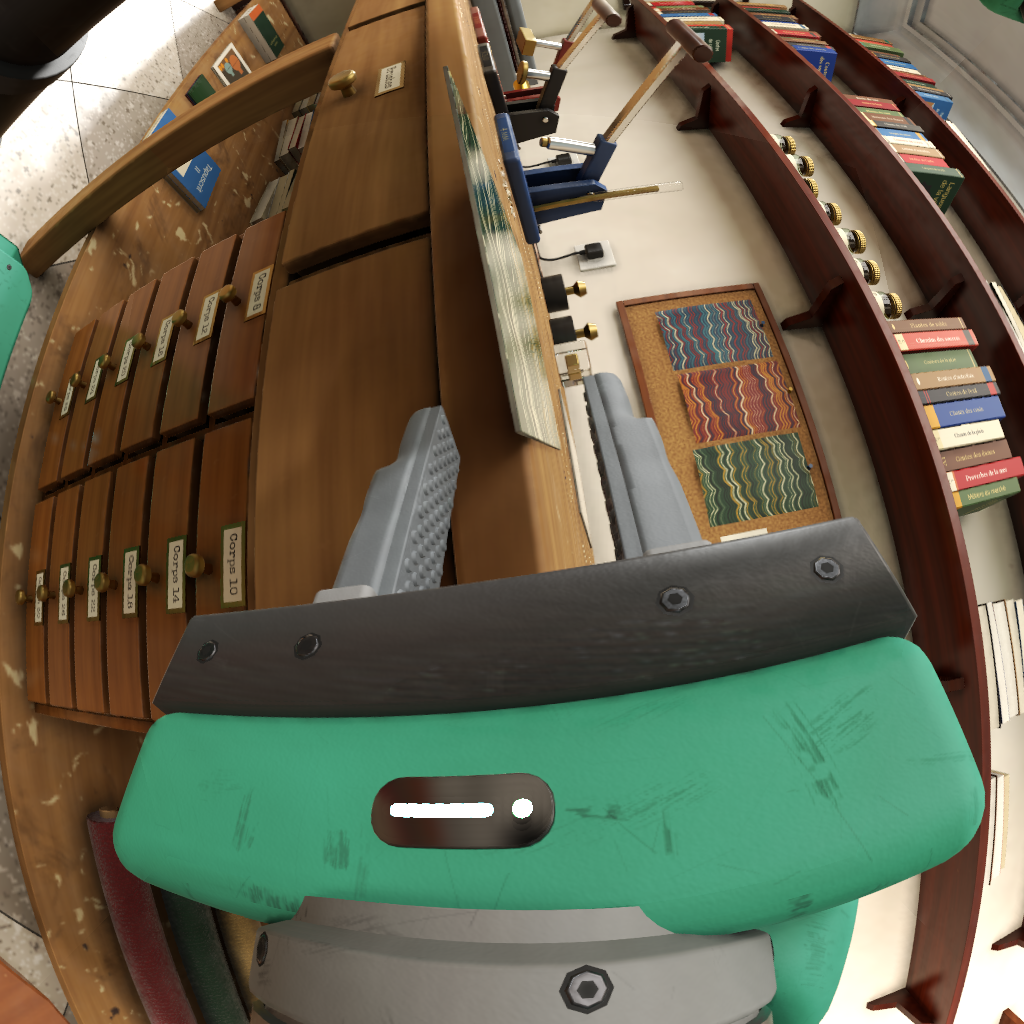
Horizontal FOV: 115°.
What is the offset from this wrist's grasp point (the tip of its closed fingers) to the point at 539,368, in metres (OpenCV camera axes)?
(0.014, -0.056, 0.139)

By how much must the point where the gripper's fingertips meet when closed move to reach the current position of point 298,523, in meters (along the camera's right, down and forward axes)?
(-0.100, 0.033, 0.070)

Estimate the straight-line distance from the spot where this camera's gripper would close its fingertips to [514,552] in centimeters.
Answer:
5.1

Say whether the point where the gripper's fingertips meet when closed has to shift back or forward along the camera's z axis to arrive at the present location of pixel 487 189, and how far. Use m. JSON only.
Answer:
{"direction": "forward", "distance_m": 0.041}

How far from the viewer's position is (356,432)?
0.739 feet

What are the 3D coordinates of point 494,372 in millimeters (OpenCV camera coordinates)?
(-7, -56, 199)

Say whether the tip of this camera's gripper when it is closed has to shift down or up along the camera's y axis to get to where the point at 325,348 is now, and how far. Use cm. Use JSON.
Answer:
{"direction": "up", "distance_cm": 5.7}

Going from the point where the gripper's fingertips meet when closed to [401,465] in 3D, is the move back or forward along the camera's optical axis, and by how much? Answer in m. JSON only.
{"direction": "back", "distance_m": 0.027}

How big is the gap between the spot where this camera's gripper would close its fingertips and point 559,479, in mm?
165

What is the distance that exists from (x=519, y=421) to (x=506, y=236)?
0.490 ft

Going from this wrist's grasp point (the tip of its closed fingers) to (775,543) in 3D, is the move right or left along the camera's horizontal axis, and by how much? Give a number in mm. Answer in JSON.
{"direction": "right", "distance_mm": 33}

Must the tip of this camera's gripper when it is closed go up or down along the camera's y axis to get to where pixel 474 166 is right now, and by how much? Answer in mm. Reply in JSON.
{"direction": "up", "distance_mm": 102}

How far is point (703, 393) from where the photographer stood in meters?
0.914

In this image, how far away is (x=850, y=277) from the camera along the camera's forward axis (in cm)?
73.3

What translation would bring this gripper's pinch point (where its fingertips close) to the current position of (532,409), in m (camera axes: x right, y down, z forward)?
(0.006, -0.012, 0.047)

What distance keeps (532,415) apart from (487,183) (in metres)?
0.113

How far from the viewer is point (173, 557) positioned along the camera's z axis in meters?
0.355

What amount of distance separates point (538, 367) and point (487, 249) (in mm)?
134

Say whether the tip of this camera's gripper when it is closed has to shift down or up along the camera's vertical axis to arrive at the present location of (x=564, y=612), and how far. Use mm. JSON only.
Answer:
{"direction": "down", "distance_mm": 40}

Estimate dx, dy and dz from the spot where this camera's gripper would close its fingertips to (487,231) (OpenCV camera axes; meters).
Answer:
(-0.011, -0.071, 0.010)
